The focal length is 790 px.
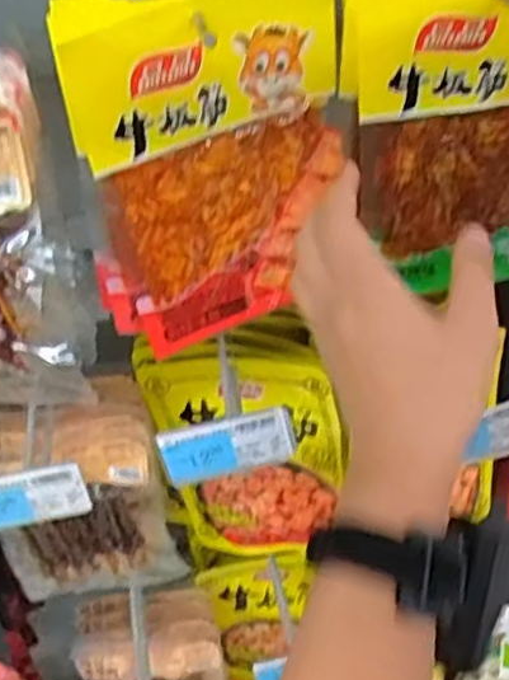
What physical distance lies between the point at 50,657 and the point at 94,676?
0.701 meters

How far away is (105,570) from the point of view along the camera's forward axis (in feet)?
2.392

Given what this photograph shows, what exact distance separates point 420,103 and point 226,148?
0.378ft

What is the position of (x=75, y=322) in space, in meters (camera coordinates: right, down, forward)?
(-0.120, -0.012, 0.532)

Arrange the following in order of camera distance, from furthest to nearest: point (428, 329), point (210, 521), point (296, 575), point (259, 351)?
point (296, 575) → point (210, 521) → point (259, 351) → point (428, 329)

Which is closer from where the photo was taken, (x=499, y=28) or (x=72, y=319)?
(x=499, y=28)

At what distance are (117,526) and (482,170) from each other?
0.423m

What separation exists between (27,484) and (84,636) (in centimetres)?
43.1

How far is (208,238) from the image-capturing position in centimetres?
48.5

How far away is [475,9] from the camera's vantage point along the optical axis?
1.382 feet

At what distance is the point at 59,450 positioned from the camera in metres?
0.622

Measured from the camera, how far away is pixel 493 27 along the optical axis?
422mm

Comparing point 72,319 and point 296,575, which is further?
point 296,575

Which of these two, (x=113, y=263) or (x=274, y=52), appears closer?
(x=274, y=52)

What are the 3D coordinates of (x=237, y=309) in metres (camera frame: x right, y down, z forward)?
(-0.011, -0.020, 0.520)

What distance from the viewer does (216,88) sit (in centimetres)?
43.1

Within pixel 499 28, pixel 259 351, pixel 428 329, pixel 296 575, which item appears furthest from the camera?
pixel 296 575

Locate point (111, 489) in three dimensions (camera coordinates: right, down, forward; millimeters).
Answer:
(-118, 123, 654)

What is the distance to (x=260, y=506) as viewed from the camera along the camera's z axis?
2.472 ft

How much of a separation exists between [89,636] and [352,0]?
0.694m

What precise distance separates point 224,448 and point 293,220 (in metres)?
0.151

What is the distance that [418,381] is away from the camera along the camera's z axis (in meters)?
0.348

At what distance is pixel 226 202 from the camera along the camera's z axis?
18.68 inches
